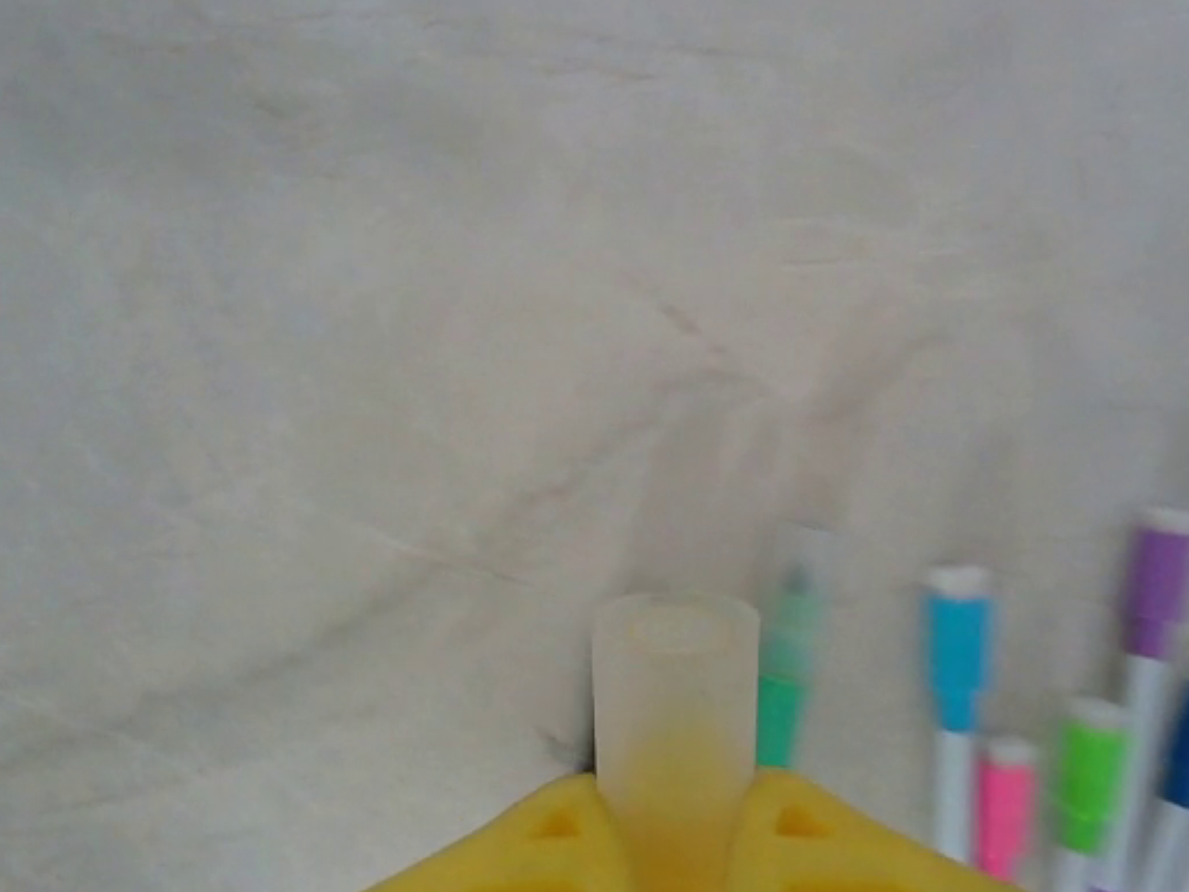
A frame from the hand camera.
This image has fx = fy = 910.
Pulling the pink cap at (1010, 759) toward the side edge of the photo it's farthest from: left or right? left
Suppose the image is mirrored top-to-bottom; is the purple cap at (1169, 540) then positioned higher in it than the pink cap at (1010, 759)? no
